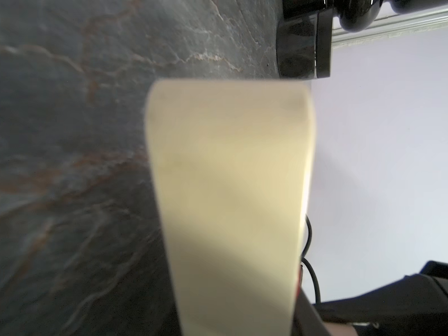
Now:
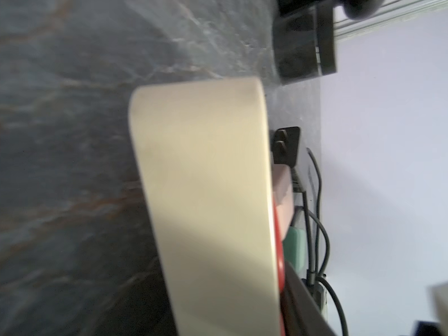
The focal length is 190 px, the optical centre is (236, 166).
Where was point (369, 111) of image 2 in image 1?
[353, 117]
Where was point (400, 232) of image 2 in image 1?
[371, 229]
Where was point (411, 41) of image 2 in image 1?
[395, 56]
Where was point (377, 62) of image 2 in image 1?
[363, 72]
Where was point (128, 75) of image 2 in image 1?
[173, 57]
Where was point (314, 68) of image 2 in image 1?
[311, 70]
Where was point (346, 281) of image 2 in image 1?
[321, 272]
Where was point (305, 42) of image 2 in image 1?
[305, 46]
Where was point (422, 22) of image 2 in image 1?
[405, 40]
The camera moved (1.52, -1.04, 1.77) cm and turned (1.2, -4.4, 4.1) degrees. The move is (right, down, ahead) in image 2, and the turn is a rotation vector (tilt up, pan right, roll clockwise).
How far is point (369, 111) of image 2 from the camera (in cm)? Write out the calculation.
In image 1: (353, 117)
Lens distortion: small
Without the rotation = (353, 117) rotated by (-1.2, 4.4, -4.1) degrees = (369, 110)
Disparity in y = 110 - 111 = -1 px, too small to triangulate
Estimated depth ≈ 51.7 cm
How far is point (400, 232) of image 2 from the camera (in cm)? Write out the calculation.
In image 1: (371, 229)
Lens distortion: small
Without the rotation = (371, 229) rotated by (-1.2, 4.4, -4.1) degrees = (400, 226)
Disparity in y = 226 - 232 = -6 px, too small to triangulate
Estimated depth ≈ 49.2 cm
